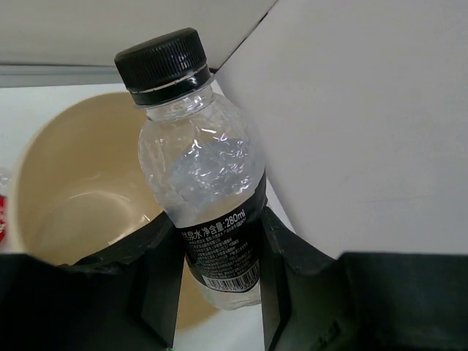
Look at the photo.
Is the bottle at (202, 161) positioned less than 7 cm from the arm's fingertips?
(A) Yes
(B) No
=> A
